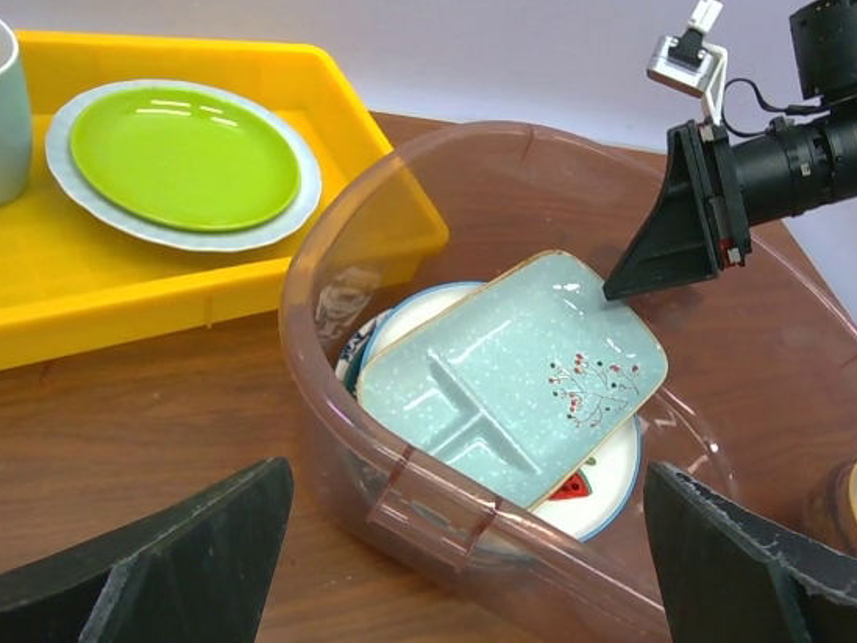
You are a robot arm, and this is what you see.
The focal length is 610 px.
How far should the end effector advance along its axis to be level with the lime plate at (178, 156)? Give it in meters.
0.337 meters
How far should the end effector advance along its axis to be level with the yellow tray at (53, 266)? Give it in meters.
0.239 meters
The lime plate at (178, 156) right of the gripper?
No
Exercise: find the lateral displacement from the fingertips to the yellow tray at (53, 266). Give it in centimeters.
Left 28.4 centimeters
